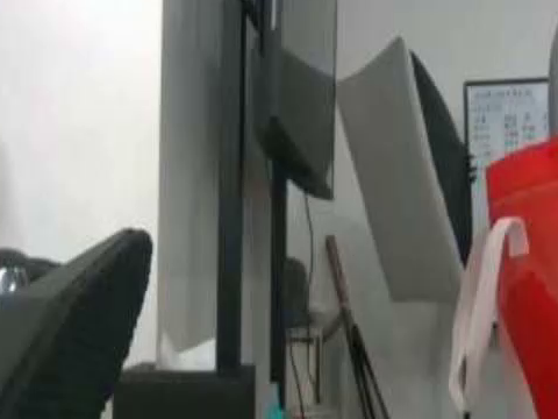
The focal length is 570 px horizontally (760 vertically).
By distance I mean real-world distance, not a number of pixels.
[INFO] point-to-point distance the point at (54, 38)–the point at (459, 156): 1.41 m
[INFO] nearest pick (the point at (435, 103), the point at (54, 38)): the point at (54, 38)
[INFO] the point at (459, 156) depth from viewpoint: 2.00 m
[INFO] the point at (495, 28) camera depth: 3.00 m
[INFO] farther object (the point at (295, 264) | the point at (364, 0)): the point at (364, 0)
[INFO] the point at (356, 86) depth (from camera): 2.02 m
